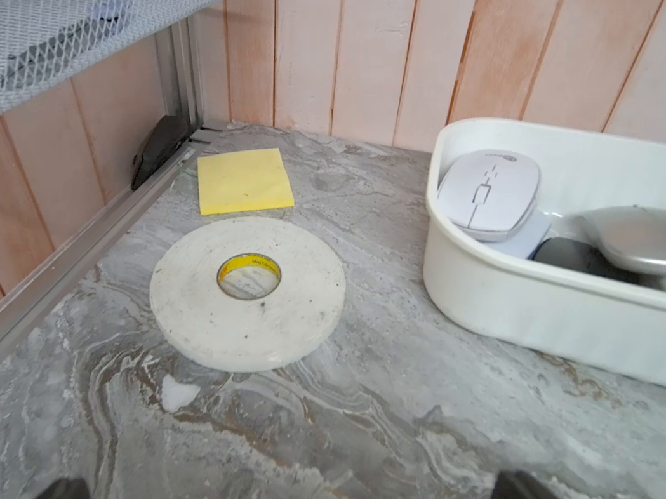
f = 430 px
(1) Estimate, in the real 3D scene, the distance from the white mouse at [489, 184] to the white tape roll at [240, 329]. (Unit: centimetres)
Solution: 18.4 centimetres
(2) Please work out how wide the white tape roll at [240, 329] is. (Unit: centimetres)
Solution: 11.9 centimetres
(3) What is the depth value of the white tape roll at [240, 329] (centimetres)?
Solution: 24.2 centimetres
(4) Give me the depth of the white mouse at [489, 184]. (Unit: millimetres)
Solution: 281 millimetres
